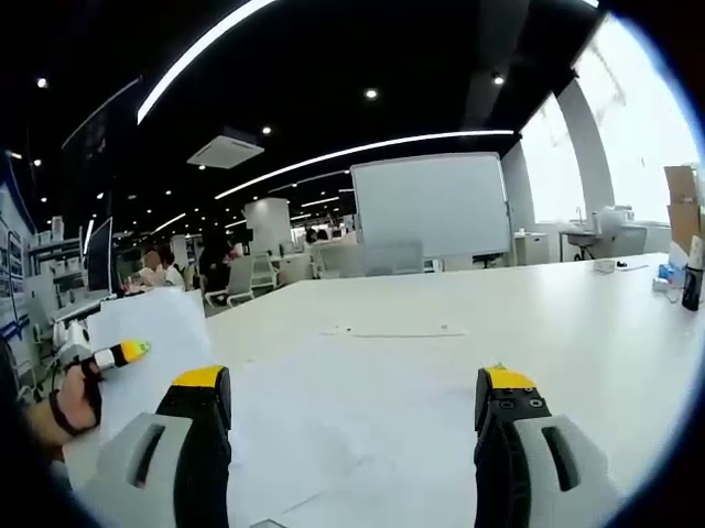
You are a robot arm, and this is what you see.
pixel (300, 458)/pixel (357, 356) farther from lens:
pixel (357, 356)
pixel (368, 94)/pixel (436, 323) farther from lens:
pixel (368, 94)
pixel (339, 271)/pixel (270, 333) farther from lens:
pixel (339, 271)
